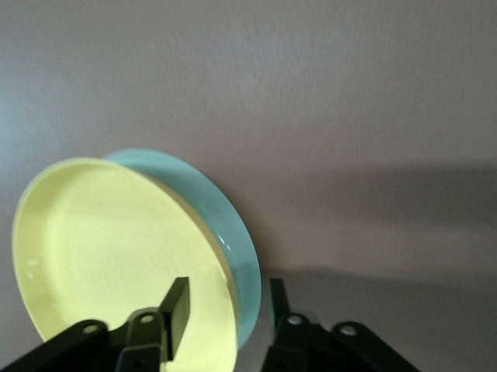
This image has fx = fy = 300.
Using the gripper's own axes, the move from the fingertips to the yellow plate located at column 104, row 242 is 3.7 inches left, 0.6 inches up and 2.1 inches forward.
